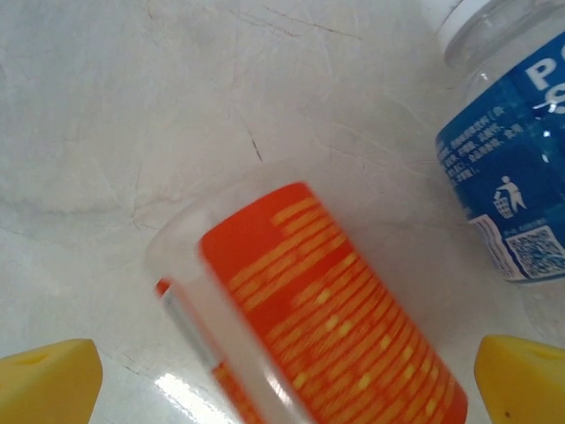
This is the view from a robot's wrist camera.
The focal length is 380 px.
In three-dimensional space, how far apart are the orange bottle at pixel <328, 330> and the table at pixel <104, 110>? about 16.1cm
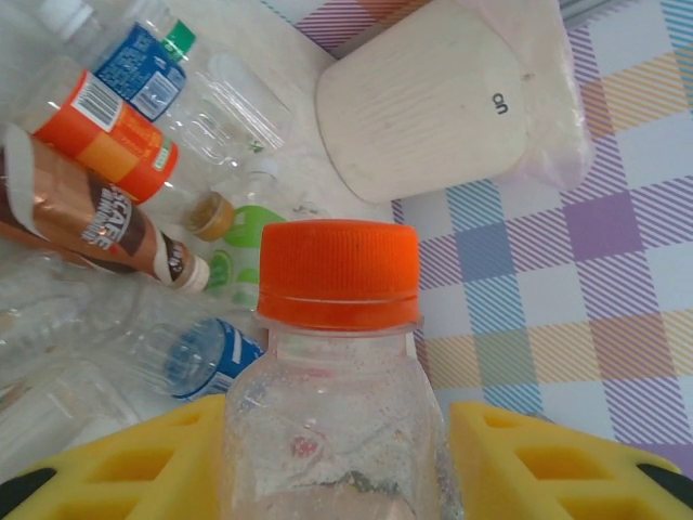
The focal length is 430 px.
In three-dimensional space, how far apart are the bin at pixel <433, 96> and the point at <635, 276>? about 38.8cm
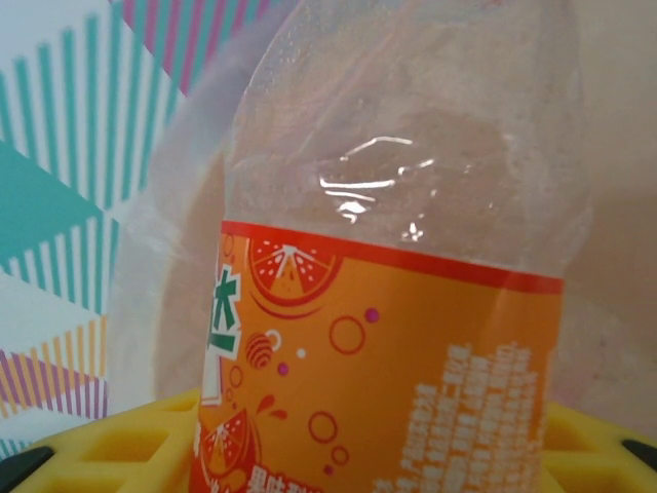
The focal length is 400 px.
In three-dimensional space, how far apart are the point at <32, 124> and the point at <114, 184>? about 4.9cm
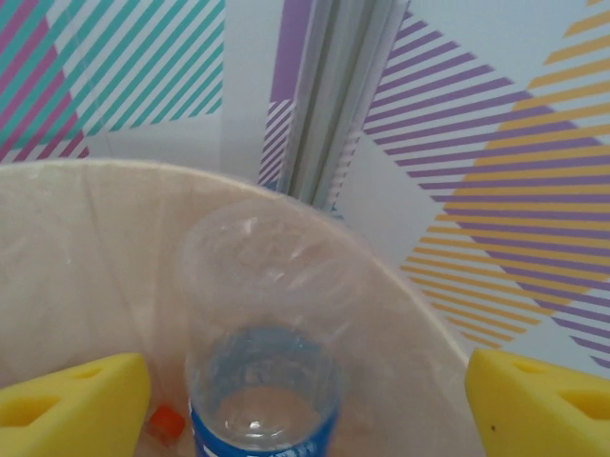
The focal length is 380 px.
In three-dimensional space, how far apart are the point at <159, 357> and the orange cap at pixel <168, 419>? about 4.2cm
